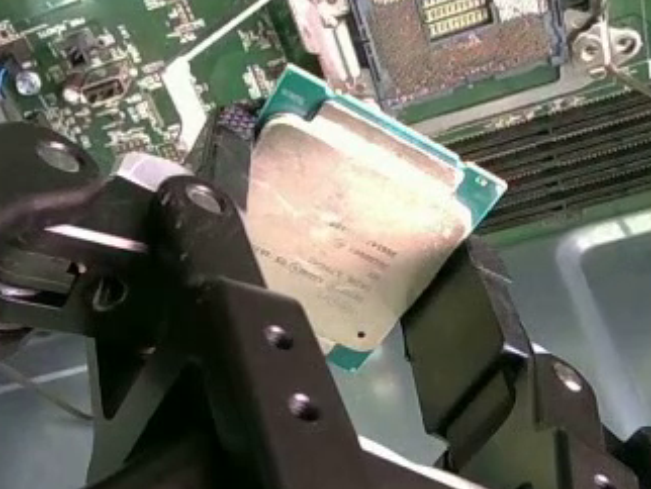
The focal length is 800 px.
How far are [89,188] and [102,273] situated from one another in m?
0.01

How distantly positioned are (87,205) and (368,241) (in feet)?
0.19

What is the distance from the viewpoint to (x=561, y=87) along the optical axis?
257 millimetres

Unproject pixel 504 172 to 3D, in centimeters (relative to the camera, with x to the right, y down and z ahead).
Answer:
(6.0, -2.4, 27.5)

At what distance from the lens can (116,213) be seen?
11.6cm

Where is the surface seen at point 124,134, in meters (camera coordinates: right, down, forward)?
(-0.067, -0.037, 0.265)

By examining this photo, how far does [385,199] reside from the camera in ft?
0.48

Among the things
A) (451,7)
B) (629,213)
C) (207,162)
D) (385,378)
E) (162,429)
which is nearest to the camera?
(162,429)

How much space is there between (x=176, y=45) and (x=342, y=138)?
0.12m

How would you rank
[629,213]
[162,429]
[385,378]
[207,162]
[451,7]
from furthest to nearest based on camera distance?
[629,213]
[385,378]
[451,7]
[207,162]
[162,429]

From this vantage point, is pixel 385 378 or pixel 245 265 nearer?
pixel 245 265

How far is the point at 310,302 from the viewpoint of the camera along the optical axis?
156 mm

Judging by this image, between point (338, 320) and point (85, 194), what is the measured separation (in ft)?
0.22

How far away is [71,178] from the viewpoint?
0.11 metres

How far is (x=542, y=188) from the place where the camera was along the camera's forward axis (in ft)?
0.91

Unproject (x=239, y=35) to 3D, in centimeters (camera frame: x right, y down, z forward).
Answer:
(-2.7, -6.4, 24.7)

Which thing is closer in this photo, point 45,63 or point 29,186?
point 29,186

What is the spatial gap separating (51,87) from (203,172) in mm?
148

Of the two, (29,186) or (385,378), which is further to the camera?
(385,378)

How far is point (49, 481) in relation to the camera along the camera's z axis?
269mm

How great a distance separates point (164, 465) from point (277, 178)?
7.6 cm

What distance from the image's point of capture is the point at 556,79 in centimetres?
25.5

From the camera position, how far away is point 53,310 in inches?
4.36
